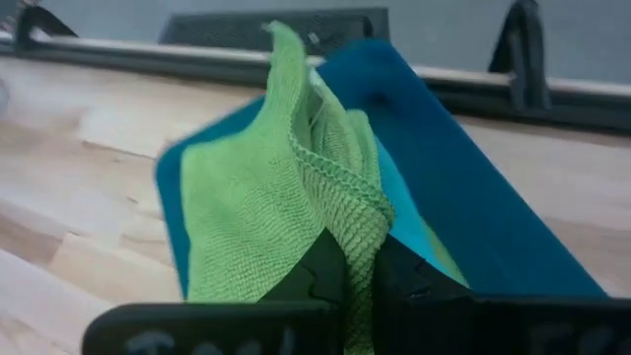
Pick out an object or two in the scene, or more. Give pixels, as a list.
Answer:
- green towel (295, 187)

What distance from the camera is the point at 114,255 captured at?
0.285 metres

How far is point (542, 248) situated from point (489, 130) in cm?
10.0

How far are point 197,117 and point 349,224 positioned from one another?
28.1cm

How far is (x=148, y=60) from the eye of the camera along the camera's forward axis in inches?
14.16

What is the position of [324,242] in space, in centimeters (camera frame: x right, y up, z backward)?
(0.2, -1.7, -8.7)

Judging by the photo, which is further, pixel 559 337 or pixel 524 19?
pixel 524 19

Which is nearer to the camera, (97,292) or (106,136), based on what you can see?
(97,292)

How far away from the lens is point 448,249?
21.4 centimetres

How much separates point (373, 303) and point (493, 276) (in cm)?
15.6

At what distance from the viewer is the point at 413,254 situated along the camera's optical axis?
79 mm

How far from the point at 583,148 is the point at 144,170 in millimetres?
371

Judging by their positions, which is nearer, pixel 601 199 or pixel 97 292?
pixel 601 199

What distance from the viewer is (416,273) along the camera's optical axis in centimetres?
6.9

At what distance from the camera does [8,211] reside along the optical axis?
0.342m

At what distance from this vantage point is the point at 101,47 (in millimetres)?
396

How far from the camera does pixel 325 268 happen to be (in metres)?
0.071

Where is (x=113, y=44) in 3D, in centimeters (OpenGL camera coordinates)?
(-25.1, 16.6, -39.2)
